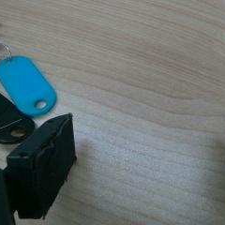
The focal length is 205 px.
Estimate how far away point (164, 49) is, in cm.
13.7
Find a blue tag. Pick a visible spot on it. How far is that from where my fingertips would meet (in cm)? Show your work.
Where the fingertips would meet: at (150, 124), depth: about 11.2 cm
Blue tag: at (24, 85), depth: about 11.9 cm
Ahead = object depth - fingertip depth = 11.9 - 11.2 = 0.7 cm
Right of the fingertips: about -7.3 cm
Down from the fingertips: about -2.2 cm
Distance = sqrt(ahead^2 + right^2 + down^2) = sqrt(0.7^2 + (-7.3)^2 + (-2.2)^2) = 7.7 cm
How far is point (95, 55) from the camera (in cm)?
13.4
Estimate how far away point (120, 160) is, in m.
0.104
